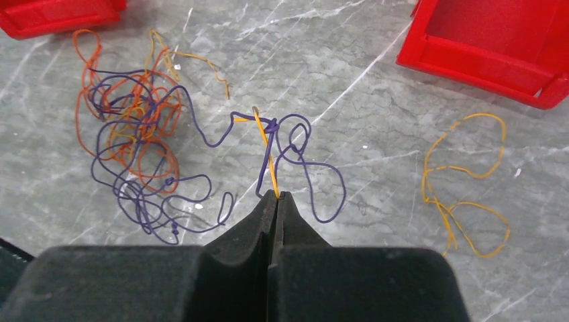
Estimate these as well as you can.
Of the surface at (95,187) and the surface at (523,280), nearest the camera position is the surface at (523,280).
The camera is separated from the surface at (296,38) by 10.8 inches.
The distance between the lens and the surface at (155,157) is 11.8 inches.
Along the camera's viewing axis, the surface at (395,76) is 10.3 inches out.
